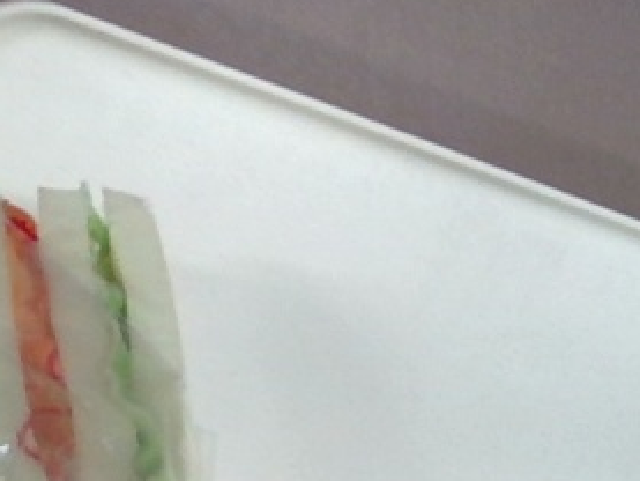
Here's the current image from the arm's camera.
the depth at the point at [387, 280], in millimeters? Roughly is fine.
338
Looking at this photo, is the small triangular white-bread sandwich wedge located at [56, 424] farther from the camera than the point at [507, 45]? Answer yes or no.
no
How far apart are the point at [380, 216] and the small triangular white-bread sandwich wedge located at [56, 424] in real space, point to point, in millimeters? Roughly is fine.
196
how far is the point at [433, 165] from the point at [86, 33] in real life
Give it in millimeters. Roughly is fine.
129
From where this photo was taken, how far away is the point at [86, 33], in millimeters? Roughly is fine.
296
